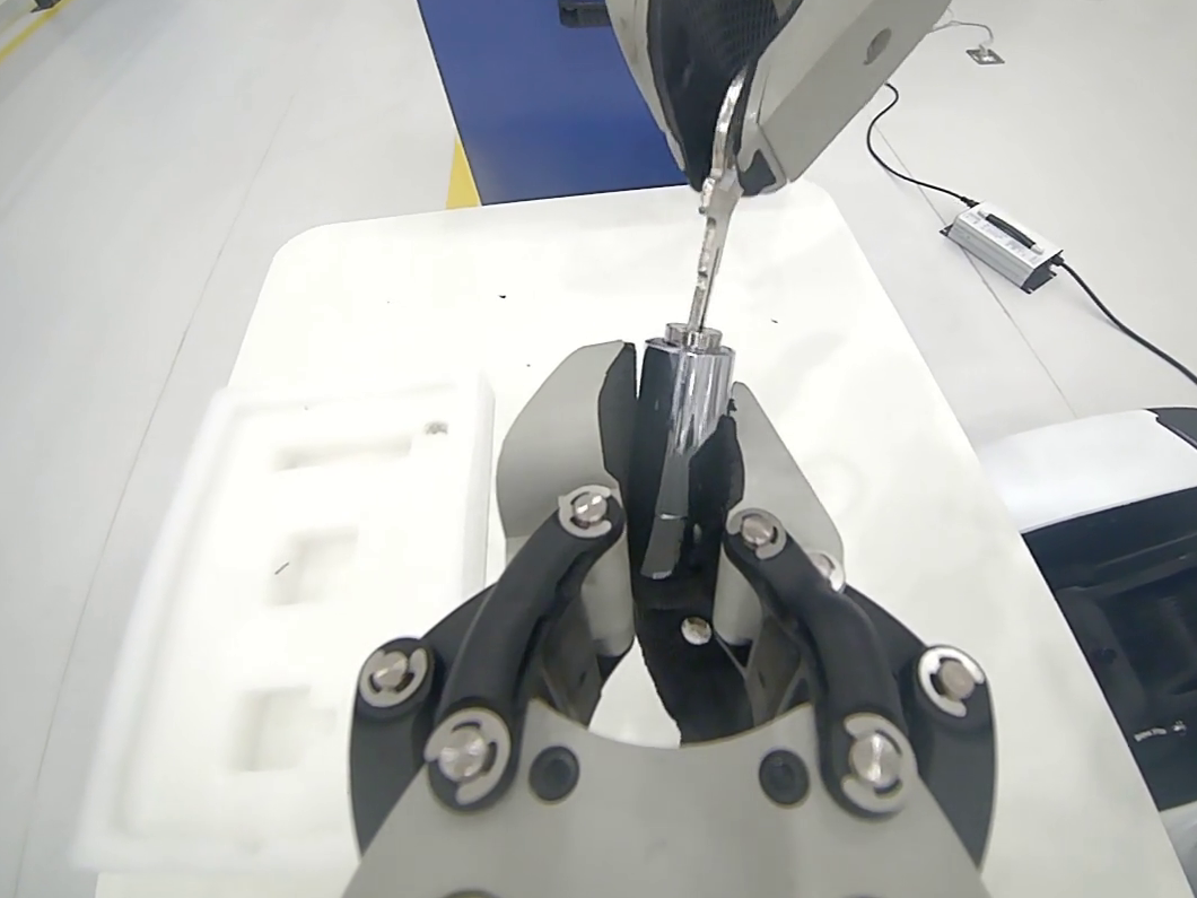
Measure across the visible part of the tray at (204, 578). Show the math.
Actual size ≈ 28.9 cm
Edge pixels: (201, 872), (382, 393)
Apparent size = sqrt((382 - 201)^2 + (872 - 393)^2) = 512 px
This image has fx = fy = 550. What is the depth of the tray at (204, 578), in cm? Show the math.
Distance = focal length * actual size / apparent size = 550 * 28.9 / 512 = 31.0 cm
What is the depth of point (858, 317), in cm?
50.1
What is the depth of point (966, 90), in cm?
202.2
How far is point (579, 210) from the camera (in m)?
0.59
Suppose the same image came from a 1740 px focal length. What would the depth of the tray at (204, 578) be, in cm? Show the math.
Distance = focal length * actual size / apparent size = 1740 * 28.9 / 512 = 98.2 cm
